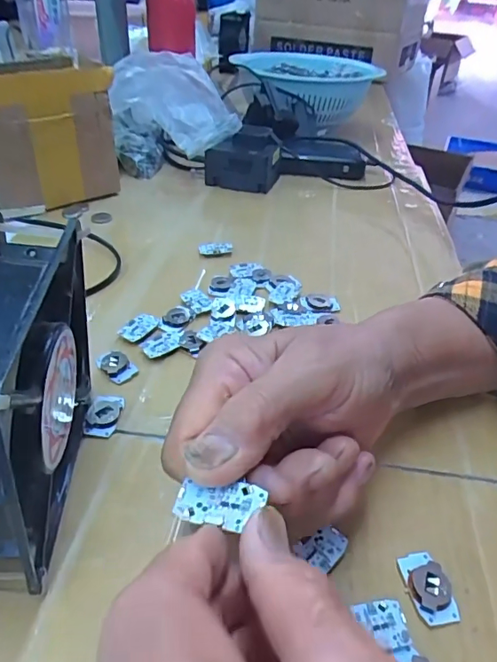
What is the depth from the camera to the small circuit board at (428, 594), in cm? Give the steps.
Opposite edges: (413, 552), (445, 625)
Physical size across the line of sight: about 3.5 cm
Apparent size = sqrt((445 - 413)^2 + (625 - 552)^2) = 80 px
Focal length: about 490 px
Distance from the camera = focal length * physical size / apparent size = 490 * 3.5 / 80 = 21.4 cm
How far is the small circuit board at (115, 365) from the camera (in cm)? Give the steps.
Opposite edges: (104, 354), (129, 380)
Physical size across the line of sight: about 2.3 cm
Apparent size = sqrt((129 - 104)^2 + (380 - 354)^2) = 36 px
Distance from the camera = focal length * physical size / apparent size = 490 * 2.3 / 36 = 31.3 cm
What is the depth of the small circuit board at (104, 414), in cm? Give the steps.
Opposite edges: (104, 396), (104, 438)
Physical size across the line of sight: about 2.4 cm
Apparent size = 438 - 396 = 42 px
Distance from the camera = focal length * physical size / apparent size = 490 * 2.4 / 42 = 28.0 cm
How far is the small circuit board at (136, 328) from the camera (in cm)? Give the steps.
Opposite edges: (124, 339), (155, 316)
Physical size across the line of sight: about 2.7 cm
Apparent size = sqrt((155 - 124)^2 + (339 - 316)^2) = 39 px
Distance from the camera = focal length * physical size / apparent size = 490 * 2.7 / 39 = 33.9 cm
